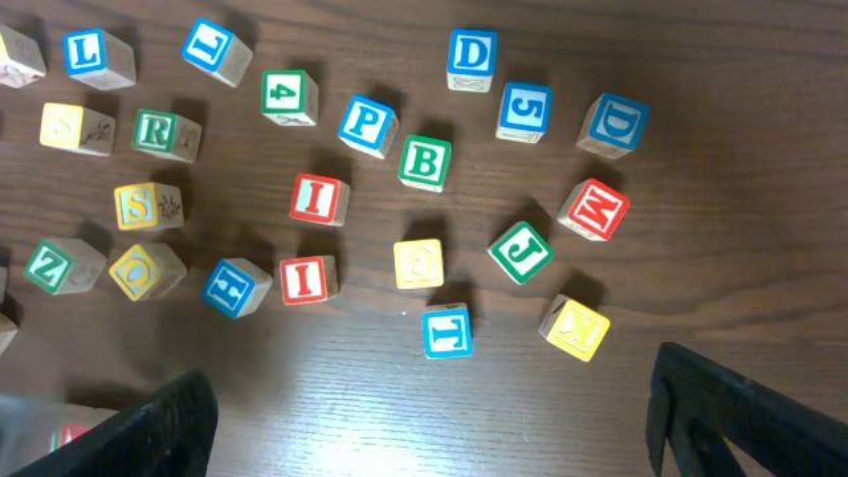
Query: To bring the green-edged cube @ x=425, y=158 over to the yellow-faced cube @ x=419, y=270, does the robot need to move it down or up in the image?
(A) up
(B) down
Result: B
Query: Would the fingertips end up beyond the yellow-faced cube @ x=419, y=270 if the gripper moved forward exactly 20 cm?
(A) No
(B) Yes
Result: B
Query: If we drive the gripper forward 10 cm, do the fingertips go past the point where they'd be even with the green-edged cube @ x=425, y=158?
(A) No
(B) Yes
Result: A
